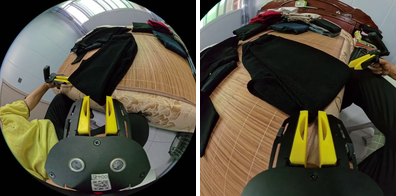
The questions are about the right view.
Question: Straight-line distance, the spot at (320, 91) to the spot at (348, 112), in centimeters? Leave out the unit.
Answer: 104.6

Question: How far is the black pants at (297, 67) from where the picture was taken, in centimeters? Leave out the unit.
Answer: 34.0

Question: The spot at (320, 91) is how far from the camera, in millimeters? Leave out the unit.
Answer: 275

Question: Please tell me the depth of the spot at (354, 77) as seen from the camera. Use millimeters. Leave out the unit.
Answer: 459

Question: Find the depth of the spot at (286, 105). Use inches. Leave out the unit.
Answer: 10.1

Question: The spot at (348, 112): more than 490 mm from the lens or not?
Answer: yes

